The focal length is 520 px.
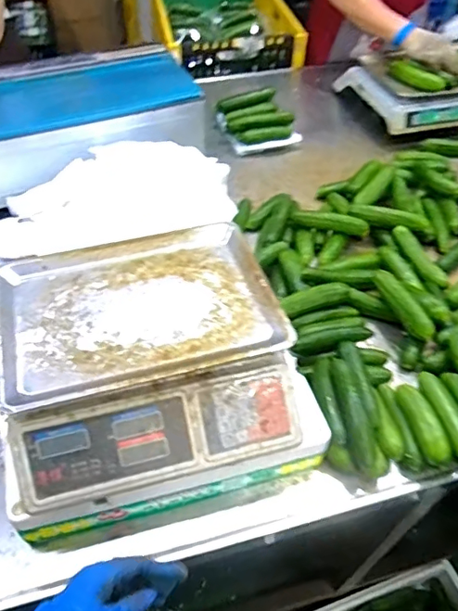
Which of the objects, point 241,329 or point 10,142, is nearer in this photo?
point 241,329

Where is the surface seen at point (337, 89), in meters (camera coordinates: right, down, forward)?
(0.302, -0.603, 1.488)

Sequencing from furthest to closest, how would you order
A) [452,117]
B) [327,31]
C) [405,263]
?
[327,31] → [452,117] → [405,263]

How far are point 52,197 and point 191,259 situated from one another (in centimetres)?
46.0

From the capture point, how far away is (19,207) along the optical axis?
1.052 m

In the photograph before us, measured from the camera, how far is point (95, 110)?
1.138m

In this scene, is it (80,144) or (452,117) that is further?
(452,117)

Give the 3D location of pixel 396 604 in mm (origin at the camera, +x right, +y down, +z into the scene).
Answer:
(414, 744, 1293)

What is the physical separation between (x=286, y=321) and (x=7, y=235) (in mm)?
651

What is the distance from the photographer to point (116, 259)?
72.2 cm

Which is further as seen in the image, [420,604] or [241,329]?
[420,604]

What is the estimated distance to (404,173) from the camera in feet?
3.899

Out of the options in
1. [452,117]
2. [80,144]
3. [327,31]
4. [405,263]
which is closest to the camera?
[405,263]

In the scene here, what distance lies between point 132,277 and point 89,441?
228 millimetres

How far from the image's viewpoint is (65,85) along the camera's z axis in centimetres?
114.8

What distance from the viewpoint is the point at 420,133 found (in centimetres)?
132.8

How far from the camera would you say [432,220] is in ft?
3.455

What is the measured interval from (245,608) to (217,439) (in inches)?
34.42

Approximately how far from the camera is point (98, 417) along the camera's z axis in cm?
57.7

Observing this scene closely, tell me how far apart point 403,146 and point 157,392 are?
104.7 centimetres

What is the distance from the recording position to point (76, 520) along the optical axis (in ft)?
2.006

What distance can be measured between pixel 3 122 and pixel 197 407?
2.660 ft

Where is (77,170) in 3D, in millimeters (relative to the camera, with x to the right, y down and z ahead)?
(-302, -269, 1030)
